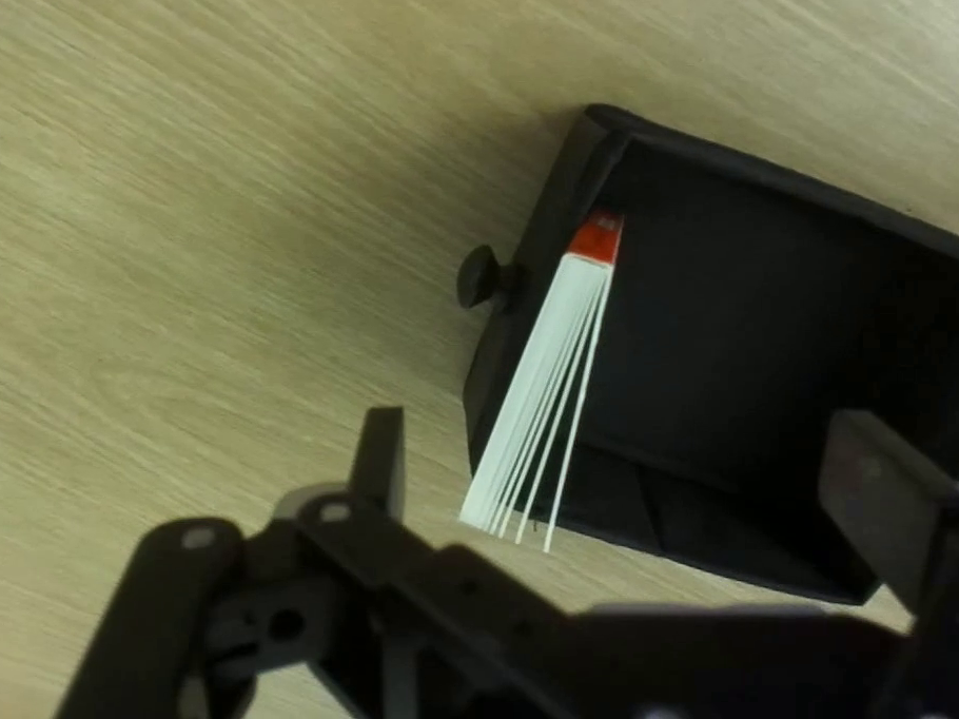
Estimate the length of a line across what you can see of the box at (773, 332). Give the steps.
True size ≈ 14.2 cm
Edges: (686, 563), (829, 186)
Size in pixels = √((829 - 686)² + (563 - 186)²) = 403 px
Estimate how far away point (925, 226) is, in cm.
24.2
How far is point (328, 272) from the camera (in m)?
0.307
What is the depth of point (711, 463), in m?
0.340
